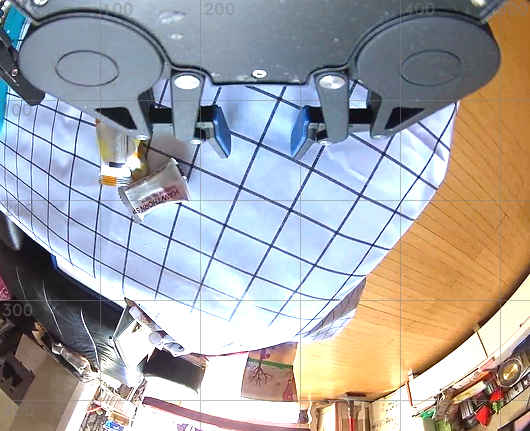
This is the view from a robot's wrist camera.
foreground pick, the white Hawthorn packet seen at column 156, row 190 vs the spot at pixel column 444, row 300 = The white Hawthorn packet seen at column 156, row 190
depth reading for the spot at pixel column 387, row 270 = 93.6 cm
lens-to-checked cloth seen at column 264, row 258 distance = 21.1 cm
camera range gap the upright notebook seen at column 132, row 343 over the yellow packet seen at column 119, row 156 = 43.1 cm
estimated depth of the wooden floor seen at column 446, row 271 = 90.7 cm
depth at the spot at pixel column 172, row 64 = 5.3 cm
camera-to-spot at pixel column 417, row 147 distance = 15.3 cm
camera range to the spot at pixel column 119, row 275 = 23.7 cm
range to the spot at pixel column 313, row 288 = 22.1 cm
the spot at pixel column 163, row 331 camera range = 60.6 cm
